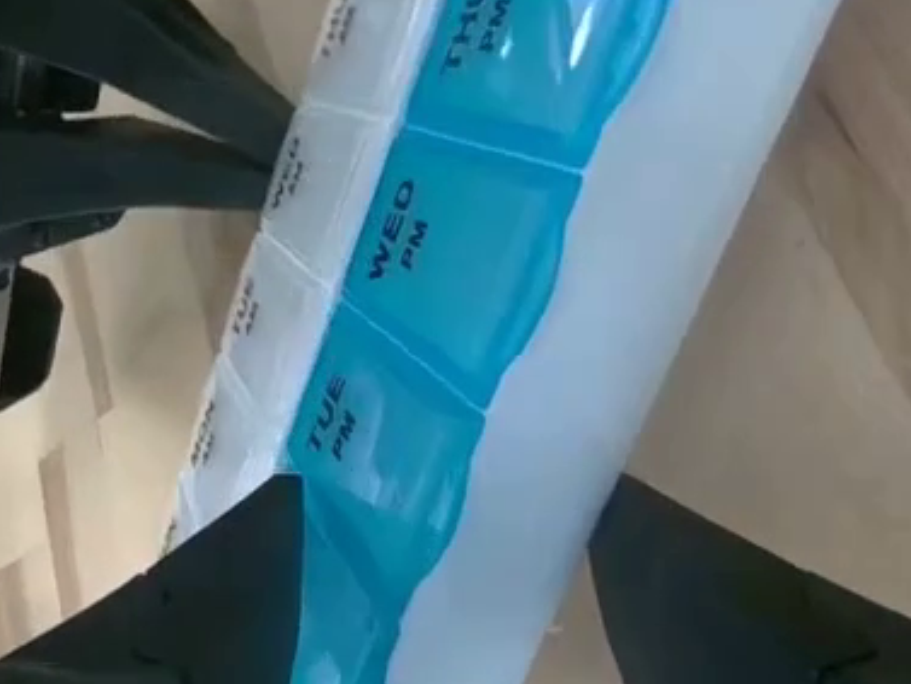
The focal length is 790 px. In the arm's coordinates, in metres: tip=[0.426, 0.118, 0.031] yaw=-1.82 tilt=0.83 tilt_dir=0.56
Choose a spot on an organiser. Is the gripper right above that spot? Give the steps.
Organiser: pixel (491, 245)
Where the gripper would land: (449, 504)
Error right in the picture ≈ 0.016 m
Error up in the picture ≈ 0.031 m
Picture right, in the arm's axes = (cos(yaw), sin(yaw)) = (cos(-1.82), sin(-1.82)) = (-0.247, -0.969)
Picture up, in the arm's axes = (-sin(yaw), cos(yaw)) = (0.969, -0.247)
Move = error right * picture right + error up * picture up = 0.016 * (-0.247, -0.969) + 0.031 * (0.969, -0.247) = (0.026, -0.023) m
Goal = tip + move = (0.426, 0.118) + (0.026, -0.023) = (0.452, 0.095) m
Length of the move = sqrt(0.026^2 + (-0.023)^2) = 0.035 m
Lined up (within 0.02 m)? 0.035 >= 0.02, so no
